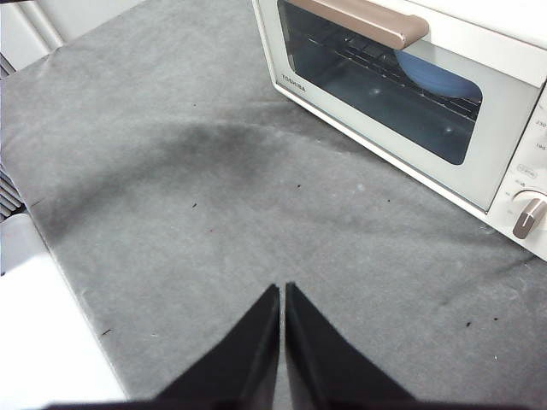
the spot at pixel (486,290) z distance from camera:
34 cm
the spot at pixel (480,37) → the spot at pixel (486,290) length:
21 cm
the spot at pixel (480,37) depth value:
23 cm
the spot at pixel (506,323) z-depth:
32 cm
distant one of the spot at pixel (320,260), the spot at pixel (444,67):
the spot at pixel (320,260)
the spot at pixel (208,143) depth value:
50 cm
